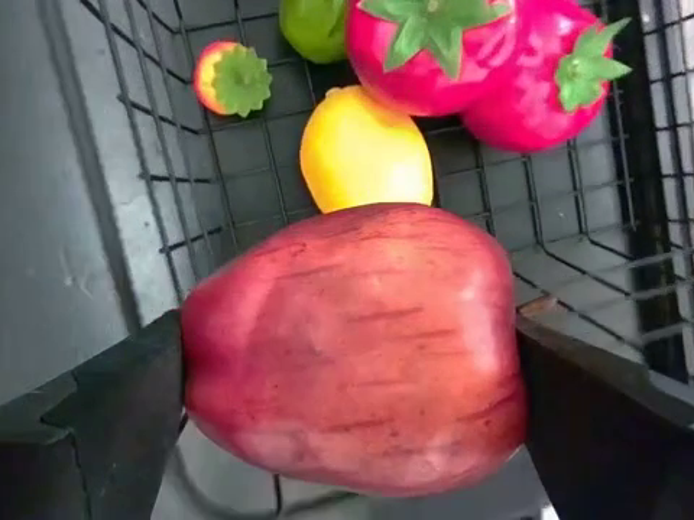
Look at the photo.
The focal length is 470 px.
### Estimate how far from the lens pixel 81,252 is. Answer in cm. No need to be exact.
23 cm from the camera.

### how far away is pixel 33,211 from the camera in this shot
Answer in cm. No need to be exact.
The camera is 23 cm from pixel 33,211.

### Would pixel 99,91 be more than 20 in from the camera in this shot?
no

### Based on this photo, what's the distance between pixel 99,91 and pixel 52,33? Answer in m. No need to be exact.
It's about 0.03 m.

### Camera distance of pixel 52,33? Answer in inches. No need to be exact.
It's roughly 9 in from the lens.

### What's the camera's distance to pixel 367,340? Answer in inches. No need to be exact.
Around 3 in.

